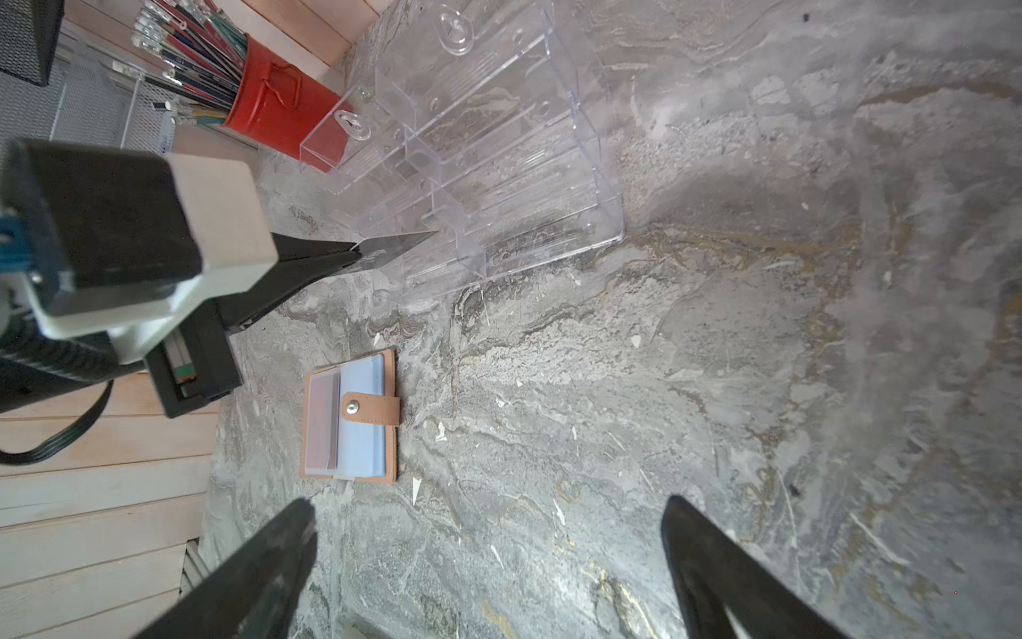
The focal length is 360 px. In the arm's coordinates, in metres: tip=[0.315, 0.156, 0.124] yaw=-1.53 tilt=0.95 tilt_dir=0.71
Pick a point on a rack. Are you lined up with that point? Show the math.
Rack: at (486, 154)
Spot straight below the gripper: (641, 465)
Offset right in the image ≈ -0.102 m
Offset up in the image ≈ 0.209 m
Image right, in the arm's axes = (cos(yaw), sin(yaw)) = (cos(-1.53), sin(-1.53)) = (0.041, -0.999)
Image up, in the arm's axes = (-sin(yaw), cos(yaw)) = (0.999, 0.041)
Move = offset right × image right + offset up × image up = -0.102 × (0.041, -0.999) + 0.209 × (0.999, 0.041) = (0.205, 0.110) m
New position = tip + move = (0.315, 0.156) + (0.205, 0.110) = (0.520, 0.266) m
Distance to move = √(0.205² + 0.110²) = 0.233 m
Lined up (within 0.02 m)? 0.233 ≥ 0.02, so no
